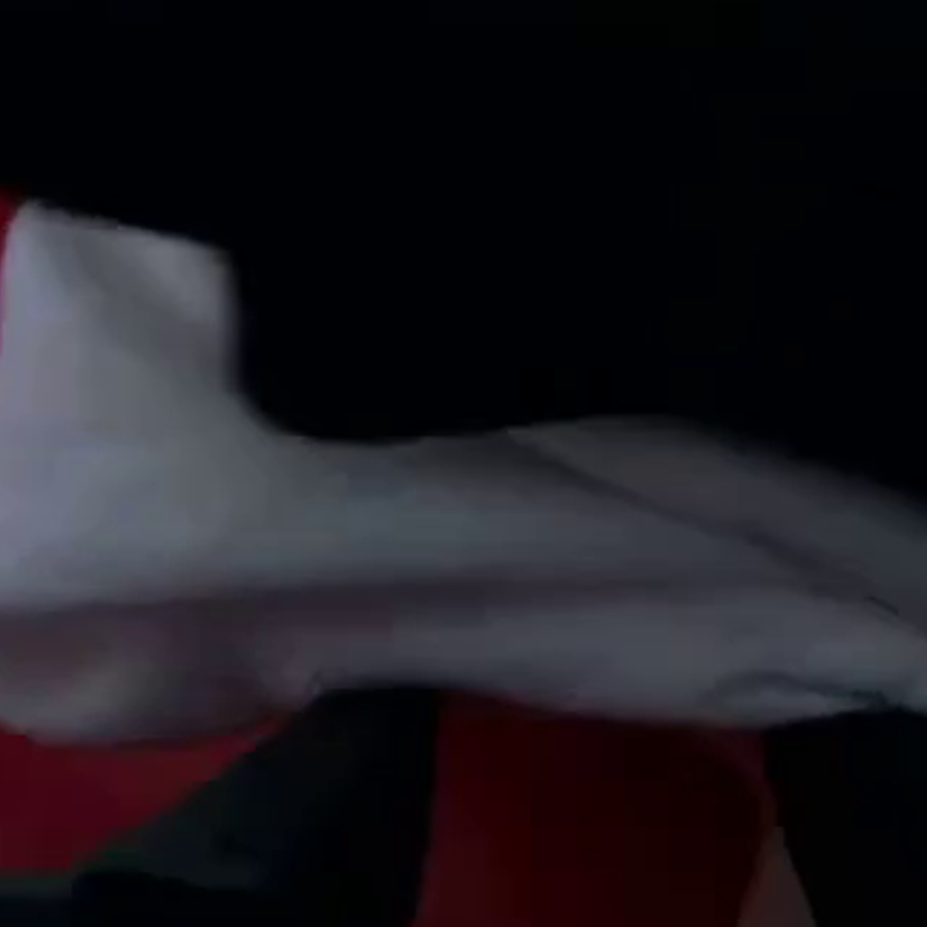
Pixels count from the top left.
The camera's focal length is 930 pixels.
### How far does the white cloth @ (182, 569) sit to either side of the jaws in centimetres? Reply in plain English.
The side offset from the fingertips to the white cloth @ (182, 569) works out to 4.3 centimetres to the left.

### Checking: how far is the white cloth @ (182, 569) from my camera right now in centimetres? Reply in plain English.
The distance between the lens and the white cloth @ (182, 569) is 8.5 centimetres.

